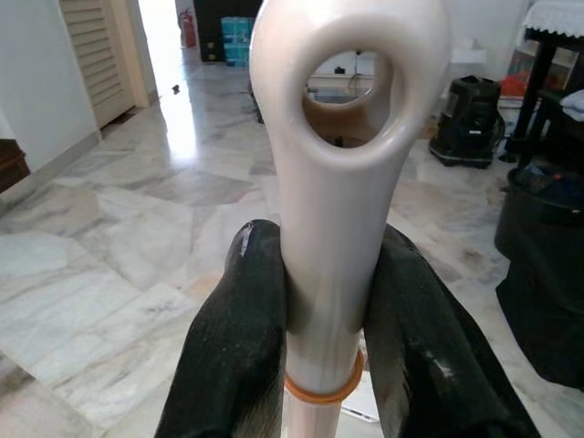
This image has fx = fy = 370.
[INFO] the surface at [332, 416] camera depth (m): 0.122
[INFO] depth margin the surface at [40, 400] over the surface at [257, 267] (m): 0.826
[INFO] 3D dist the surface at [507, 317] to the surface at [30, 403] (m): 1.271
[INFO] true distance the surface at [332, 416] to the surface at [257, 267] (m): 0.076
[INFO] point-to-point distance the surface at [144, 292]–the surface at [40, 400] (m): 0.379
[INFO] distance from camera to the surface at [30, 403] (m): 0.890
